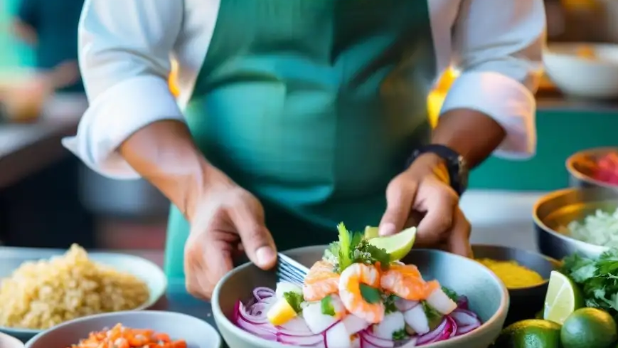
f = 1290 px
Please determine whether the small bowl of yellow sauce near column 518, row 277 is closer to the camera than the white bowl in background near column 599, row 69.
Yes

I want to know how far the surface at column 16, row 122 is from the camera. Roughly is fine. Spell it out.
Two hundred forty-six centimetres

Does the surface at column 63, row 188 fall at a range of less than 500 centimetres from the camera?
Yes

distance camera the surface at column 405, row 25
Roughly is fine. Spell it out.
One hundred thirty-eight centimetres

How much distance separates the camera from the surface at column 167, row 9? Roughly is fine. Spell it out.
One hundred thirty-three centimetres

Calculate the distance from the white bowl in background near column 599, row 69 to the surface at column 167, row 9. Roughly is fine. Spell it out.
One hundred twelve centimetres

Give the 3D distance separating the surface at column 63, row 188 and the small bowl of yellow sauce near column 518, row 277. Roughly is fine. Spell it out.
One hundred eighty-five centimetres

